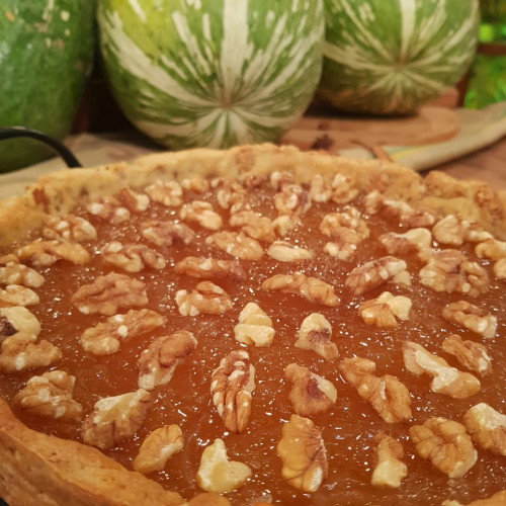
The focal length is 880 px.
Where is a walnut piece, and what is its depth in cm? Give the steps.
Position in the image: (119, 330)
Edge pixels: (82, 345), (161, 315)
Size in the image = sqrt((161 - 82)^2 + (345 - 315)^2) = 85 px
Real size: about 2.9 cm
Distance from the camera = focal length * real size / size in the image = 880 * 2.9 / 85 = 30.0 cm
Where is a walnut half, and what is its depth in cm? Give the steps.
Position in the image: (303, 454)
Edge pixels: (296, 415), (309, 492)
Size in the image = sqrt((309 - 296)^2 + (492 - 415)^2) = 78 px
Real size: about 2.3 cm
Distance from the camera = focal length * real size / size in the image = 880 * 2.3 / 78 = 25.9 cm
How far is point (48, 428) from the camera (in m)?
0.264
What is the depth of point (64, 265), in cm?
34.1
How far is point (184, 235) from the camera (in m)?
0.362
